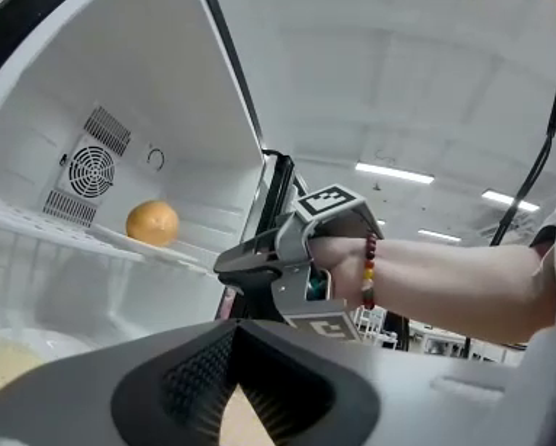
Query: What's the depth to the spot at pixel (x=363, y=90)? Report lengths in m. Roughly is fine.
Result: 2.5 m.
Query: dist the spot at pixel (x=363, y=90) to the spot at pixel (x=285, y=147)? Report lengths in m. Roughly is fine.
Result: 1.3 m.
Query: Say how far the spot at pixel (x=407, y=80) is from the spot at pixel (x=399, y=185). Report lengths in m. Roughly is fine.
Result: 1.9 m.
Query: If you measured from the camera, would the spot at pixel (x=145, y=193) or the spot at pixel (x=407, y=80) be closer?
Result: The spot at pixel (x=145, y=193).
